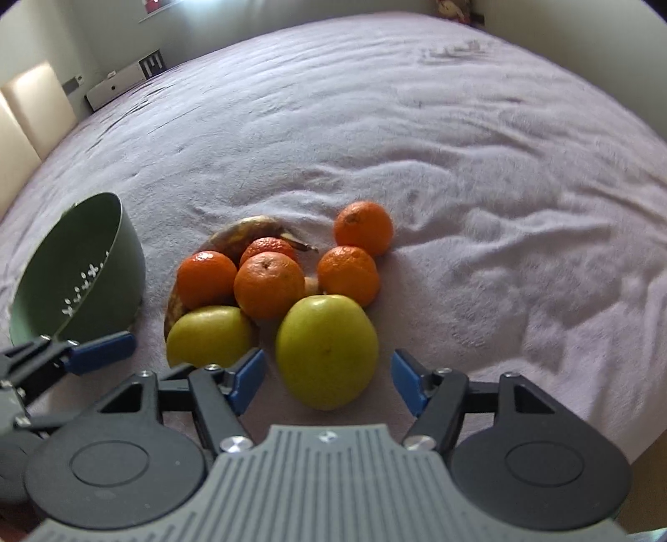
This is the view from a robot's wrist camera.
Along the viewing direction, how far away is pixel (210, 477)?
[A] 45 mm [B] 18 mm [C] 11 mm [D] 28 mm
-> [A]
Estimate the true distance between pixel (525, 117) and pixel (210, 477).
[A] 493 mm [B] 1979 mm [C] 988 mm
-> [A]
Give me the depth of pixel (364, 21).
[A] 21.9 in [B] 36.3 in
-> [B]
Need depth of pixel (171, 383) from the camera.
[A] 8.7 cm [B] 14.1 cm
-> [A]
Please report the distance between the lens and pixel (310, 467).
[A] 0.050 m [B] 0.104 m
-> [A]
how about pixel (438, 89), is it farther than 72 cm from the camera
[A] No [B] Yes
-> [A]
